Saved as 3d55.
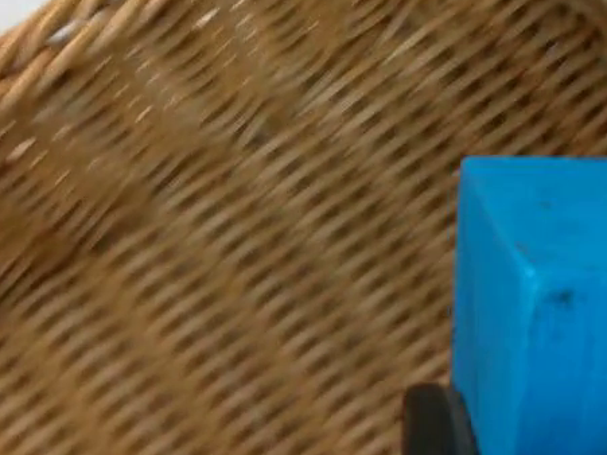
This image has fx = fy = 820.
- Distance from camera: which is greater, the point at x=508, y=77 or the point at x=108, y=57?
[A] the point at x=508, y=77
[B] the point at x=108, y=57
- [A] the point at x=508, y=77
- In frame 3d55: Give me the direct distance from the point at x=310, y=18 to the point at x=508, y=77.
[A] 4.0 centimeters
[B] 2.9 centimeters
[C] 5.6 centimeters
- [C] 5.6 centimeters
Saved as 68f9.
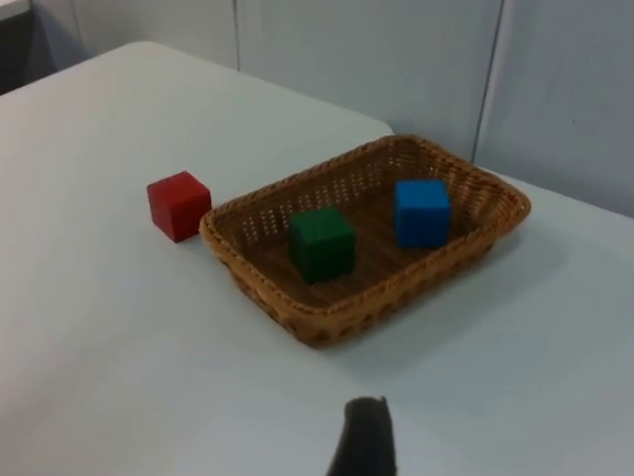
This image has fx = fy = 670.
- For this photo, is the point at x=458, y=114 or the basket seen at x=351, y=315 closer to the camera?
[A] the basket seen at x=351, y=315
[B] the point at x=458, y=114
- [A] the basket seen at x=351, y=315
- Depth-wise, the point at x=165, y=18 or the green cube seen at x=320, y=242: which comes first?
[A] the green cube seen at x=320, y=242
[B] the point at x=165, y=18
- [A] the green cube seen at x=320, y=242
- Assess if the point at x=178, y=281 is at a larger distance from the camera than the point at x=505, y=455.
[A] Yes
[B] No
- [A] Yes
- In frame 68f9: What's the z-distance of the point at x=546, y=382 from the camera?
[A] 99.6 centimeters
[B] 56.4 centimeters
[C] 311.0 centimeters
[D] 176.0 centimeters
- [B] 56.4 centimeters
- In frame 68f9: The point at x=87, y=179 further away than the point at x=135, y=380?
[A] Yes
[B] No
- [A] Yes
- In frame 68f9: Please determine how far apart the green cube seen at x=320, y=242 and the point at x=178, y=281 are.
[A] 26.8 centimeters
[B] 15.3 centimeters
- [B] 15.3 centimeters
